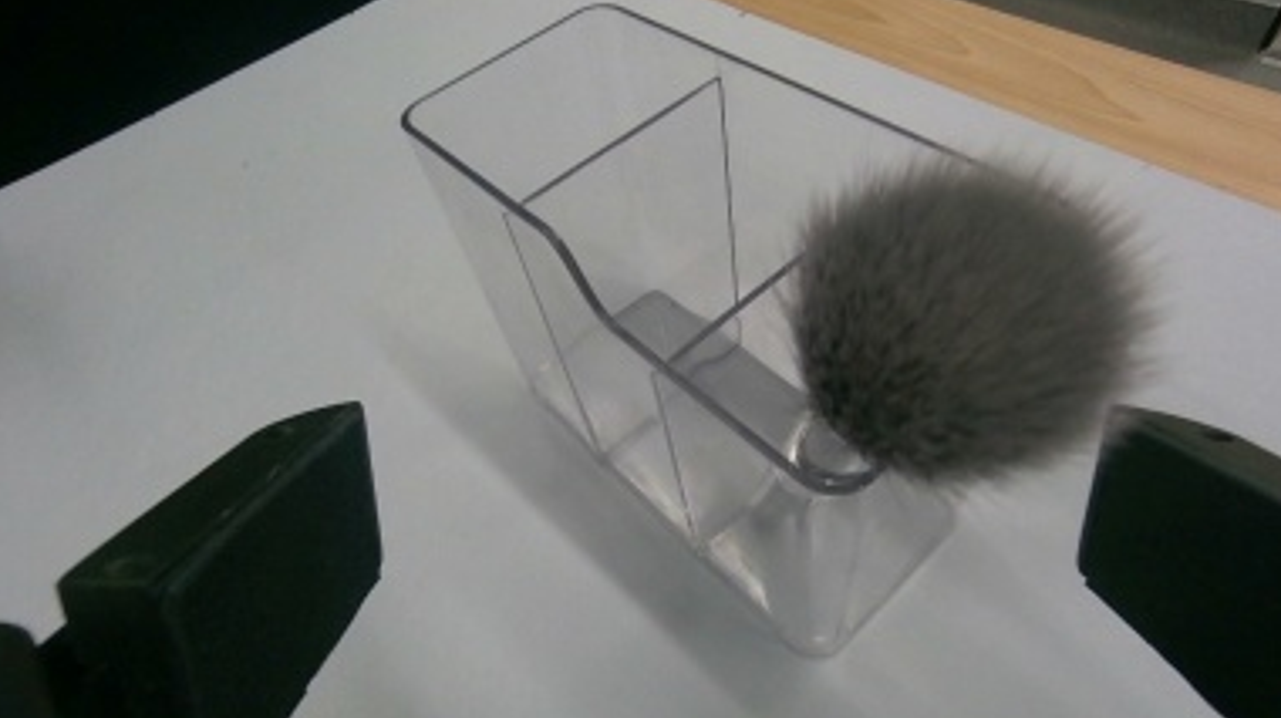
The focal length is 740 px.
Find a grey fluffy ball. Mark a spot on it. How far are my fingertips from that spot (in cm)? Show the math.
Where the fingertips would meet: at (713, 439), depth ≈ 11.2 cm
Grey fluffy ball: at (969, 308), depth ≈ 5.7 cm
Ahead = object depth − fingertip depth = 5.7 − 11.2 = -5.5 cm
Right of the fingertips ≈ 1.5 cm
Down from the fingertips ≈ -1.3 cm
Straight-line distance = √(ahead² + right² + down²) = √((-5.5)² + 1.5² + (-1.3)²) = 5.8 cm
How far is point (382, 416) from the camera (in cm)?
24.4
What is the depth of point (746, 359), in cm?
16.6
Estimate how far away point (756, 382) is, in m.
0.168
